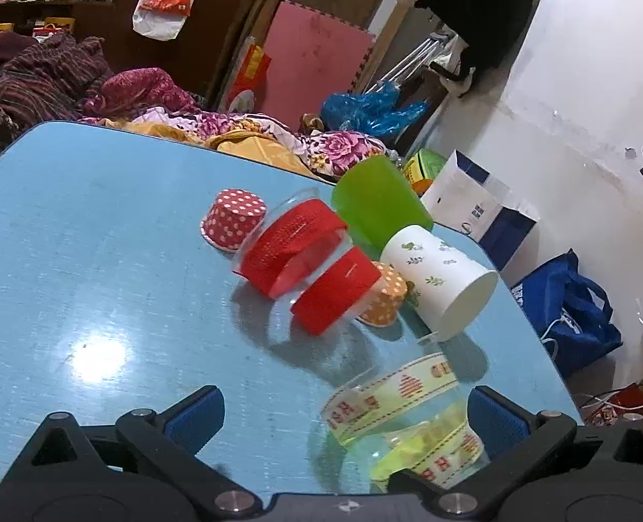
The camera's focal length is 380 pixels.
[request] Estimate how far from the lens the spot at [140, 343] is. Roughly is fine.
[reply] roughly 18 centimeters
[request] Which one is closer to the lens, the spot at [312, 319] or the spot at [190, 243], in this image?
[reply] the spot at [312, 319]
[request] Is the distance from the camera to the spot at [426, 22] smaller than the distance from the camera to the spot at [309, 159]? (Y/N)
[reply] N
